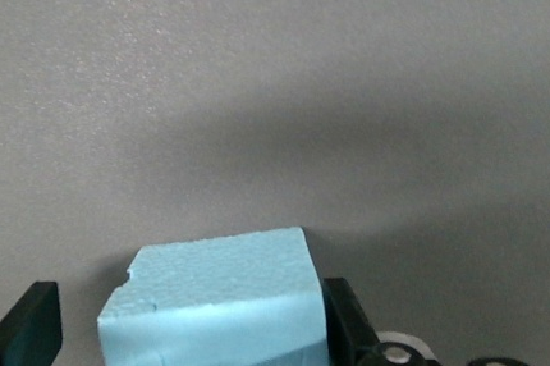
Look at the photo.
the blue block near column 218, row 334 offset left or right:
Right by 0.009 m.
